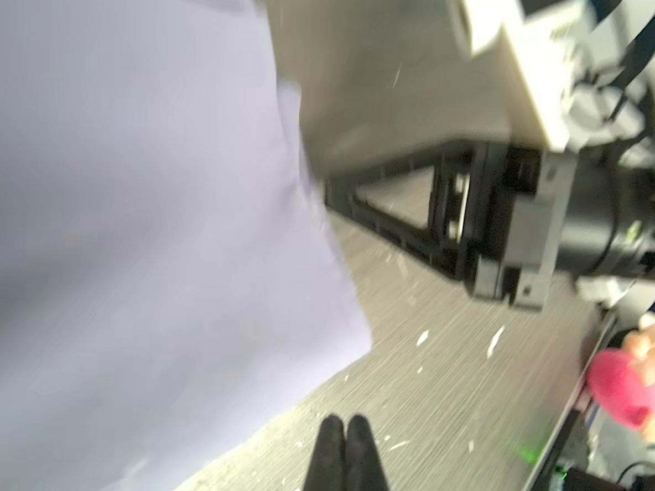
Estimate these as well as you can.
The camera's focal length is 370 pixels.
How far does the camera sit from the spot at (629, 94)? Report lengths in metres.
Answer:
0.487
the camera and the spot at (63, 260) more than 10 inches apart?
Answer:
No
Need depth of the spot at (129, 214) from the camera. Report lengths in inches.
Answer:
6.3
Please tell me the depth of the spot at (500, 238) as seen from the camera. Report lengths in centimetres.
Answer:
15.4
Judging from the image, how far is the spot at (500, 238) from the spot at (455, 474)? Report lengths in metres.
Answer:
0.239
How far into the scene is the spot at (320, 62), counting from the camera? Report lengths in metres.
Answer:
0.226
